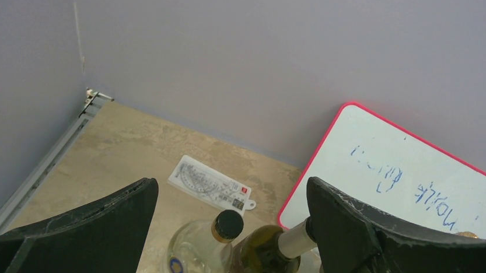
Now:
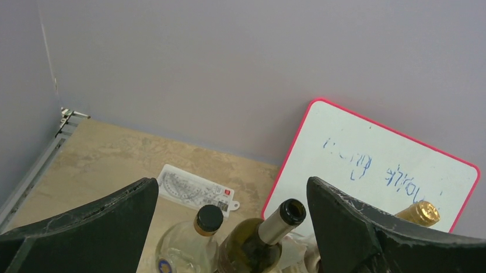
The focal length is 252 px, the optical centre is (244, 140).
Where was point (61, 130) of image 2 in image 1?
[85, 111]
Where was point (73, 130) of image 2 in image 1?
[96, 112]
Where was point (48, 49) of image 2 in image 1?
[78, 28]
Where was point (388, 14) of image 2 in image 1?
[446, 15]
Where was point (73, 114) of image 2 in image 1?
[97, 95]
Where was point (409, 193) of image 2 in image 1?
[440, 213]
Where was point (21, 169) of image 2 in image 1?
[45, 146]
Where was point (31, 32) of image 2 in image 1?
[64, 10]
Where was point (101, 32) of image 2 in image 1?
[132, 15]
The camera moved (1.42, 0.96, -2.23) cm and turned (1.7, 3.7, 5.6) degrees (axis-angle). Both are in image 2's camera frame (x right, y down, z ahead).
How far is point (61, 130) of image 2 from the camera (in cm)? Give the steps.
Same point in image 1: (85, 111)
Lens distortion: small
With the camera's turn undone = (85, 111) rotated by (-1.7, -3.7, -5.6) degrees = (60, 135)
Shift in y = 135 - 130 = 5 px, too small to triangulate
Depth ≈ 56.6 cm
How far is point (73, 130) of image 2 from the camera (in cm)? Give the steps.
Same point in image 1: (96, 112)
Lens distortion: small
With the camera's turn undone = (96, 112) rotated by (-1.7, -3.7, -5.6) degrees = (72, 134)
Shift in y = 134 - 130 = 4 px, too small to triangulate
Depth ≈ 56.3 cm
